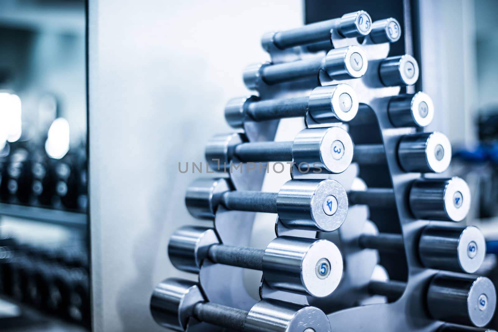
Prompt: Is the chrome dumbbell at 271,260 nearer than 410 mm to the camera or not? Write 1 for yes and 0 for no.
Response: 0

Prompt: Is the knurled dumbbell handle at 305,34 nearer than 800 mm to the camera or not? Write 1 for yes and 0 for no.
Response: 0

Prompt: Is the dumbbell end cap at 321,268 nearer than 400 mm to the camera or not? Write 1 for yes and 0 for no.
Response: 0

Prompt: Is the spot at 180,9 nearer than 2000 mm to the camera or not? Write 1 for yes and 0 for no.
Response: 1

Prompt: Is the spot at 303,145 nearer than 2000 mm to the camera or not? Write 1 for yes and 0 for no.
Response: 1

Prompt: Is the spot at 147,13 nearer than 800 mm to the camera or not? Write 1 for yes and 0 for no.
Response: 0

